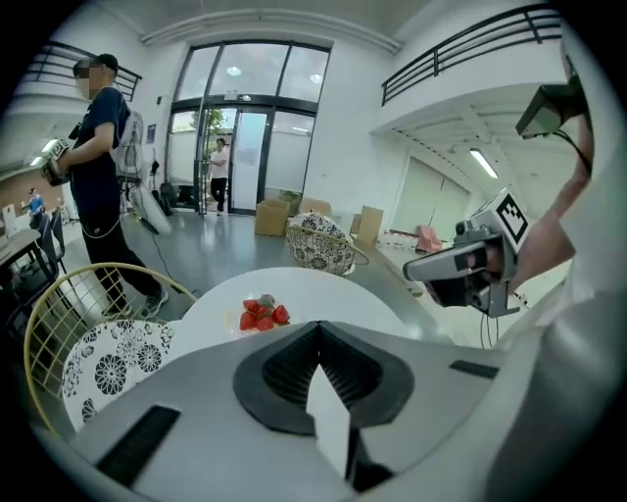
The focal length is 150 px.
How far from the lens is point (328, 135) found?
2.655 metres

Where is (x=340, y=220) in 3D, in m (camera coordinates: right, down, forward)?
(0.555, -0.681, 3.358)

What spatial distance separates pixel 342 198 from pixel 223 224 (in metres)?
2.606

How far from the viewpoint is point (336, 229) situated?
632 mm

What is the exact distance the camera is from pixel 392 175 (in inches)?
124.43

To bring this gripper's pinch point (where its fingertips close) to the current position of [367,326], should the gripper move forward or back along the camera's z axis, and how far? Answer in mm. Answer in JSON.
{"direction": "forward", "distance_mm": 195}

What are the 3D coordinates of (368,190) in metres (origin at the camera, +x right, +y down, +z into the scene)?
(1.229, -1.382, 3.241)

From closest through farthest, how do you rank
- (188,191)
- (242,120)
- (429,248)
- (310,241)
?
(310,241) < (242,120) < (188,191) < (429,248)

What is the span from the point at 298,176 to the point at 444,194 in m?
4.371

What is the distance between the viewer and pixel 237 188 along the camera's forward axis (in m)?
3.029

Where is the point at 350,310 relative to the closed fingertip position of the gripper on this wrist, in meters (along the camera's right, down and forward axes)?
(0.076, 0.098, 0.239)

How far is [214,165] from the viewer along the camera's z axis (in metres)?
2.675

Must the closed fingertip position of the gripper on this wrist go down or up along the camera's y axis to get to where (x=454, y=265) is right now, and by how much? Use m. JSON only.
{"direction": "up", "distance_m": 0.035}

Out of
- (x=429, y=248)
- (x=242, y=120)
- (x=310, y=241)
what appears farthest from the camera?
(x=429, y=248)

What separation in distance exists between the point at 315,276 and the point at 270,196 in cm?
325.7

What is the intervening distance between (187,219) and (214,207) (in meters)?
0.711

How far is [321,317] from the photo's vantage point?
31.5 centimetres

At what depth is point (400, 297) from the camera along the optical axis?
168.5 cm

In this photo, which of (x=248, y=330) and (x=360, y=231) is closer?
(x=248, y=330)

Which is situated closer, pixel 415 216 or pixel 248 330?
pixel 248 330

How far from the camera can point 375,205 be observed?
341.5 centimetres

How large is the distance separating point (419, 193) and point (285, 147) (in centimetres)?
365.5

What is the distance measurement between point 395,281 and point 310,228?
1893 mm

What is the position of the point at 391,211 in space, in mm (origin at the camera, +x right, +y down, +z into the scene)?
(1940, -993, 3544)

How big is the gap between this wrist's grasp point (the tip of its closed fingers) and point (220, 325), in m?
0.249

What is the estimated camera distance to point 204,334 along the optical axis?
210 mm

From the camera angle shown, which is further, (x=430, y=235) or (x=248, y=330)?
(x=430, y=235)
